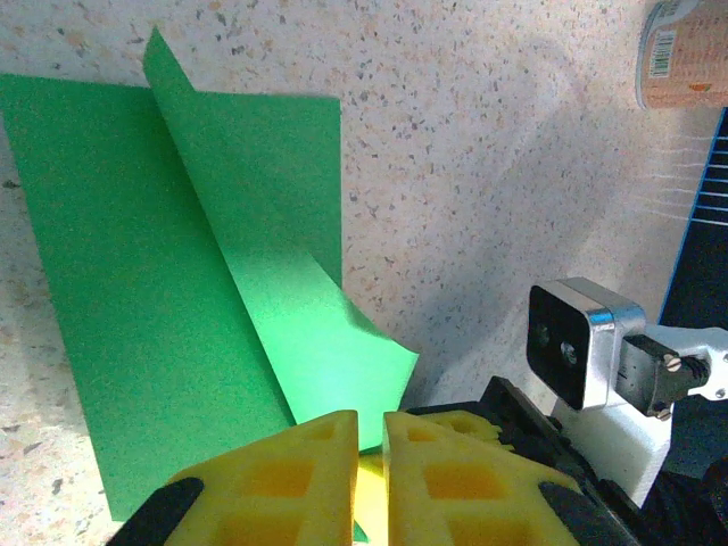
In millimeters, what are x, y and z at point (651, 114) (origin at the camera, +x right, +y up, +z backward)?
(239, 132, -365)

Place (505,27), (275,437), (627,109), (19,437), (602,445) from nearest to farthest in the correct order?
(275,437) → (19,437) → (602,445) → (505,27) → (627,109)

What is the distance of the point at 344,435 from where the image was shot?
0.078 metres

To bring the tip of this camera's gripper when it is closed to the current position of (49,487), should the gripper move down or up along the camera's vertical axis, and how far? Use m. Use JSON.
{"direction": "down", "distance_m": 0.022}

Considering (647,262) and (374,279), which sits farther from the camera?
(647,262)

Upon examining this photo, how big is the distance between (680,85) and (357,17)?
10.99 inches

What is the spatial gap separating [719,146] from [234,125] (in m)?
0.676

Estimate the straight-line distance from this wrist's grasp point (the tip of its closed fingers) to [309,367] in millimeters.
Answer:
47

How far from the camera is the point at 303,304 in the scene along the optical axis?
0.407ft

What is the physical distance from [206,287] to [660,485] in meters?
0.207

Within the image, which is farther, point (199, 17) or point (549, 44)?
point (549, 44)

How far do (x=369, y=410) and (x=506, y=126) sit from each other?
156 millimetres

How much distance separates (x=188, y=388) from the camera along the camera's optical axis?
5.20 inches

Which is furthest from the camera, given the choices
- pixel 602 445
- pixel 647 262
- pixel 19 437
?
pixel 647 262

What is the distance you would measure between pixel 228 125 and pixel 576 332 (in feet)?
0.445

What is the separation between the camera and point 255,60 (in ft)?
0.409

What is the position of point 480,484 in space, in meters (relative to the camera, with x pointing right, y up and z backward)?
(0.019, -0.034, -0.071)

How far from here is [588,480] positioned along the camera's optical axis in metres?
0.167

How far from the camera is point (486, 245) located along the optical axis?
0.770 feet

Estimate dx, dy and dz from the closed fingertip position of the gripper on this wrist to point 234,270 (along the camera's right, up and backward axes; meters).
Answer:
(-0.036, 0.035, -0.028)

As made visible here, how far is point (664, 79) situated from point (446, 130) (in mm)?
228

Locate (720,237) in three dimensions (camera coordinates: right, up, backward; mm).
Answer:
(469, 46, -575)

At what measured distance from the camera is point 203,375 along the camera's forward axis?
134 mm

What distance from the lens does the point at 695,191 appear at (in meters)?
0.546

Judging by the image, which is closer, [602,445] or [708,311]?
[602,445]

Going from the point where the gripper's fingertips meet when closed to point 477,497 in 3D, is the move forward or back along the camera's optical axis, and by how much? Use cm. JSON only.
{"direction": "back", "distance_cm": 2.1}

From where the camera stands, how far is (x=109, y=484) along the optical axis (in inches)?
4.90
